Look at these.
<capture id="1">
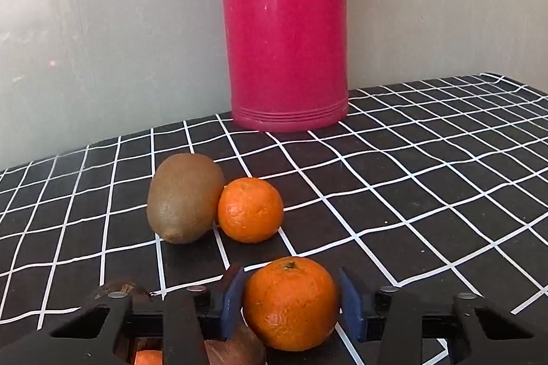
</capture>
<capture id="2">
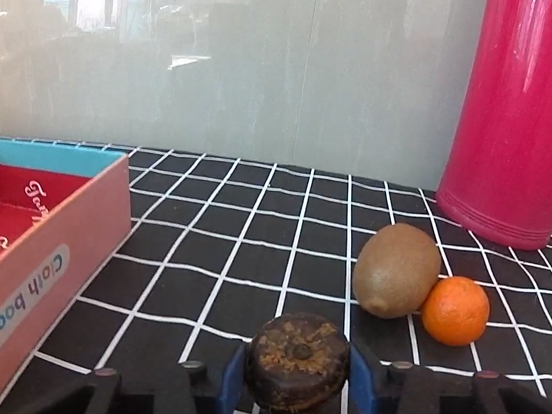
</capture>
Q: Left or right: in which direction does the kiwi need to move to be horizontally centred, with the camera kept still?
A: Left.
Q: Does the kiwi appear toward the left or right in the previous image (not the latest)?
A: Left.
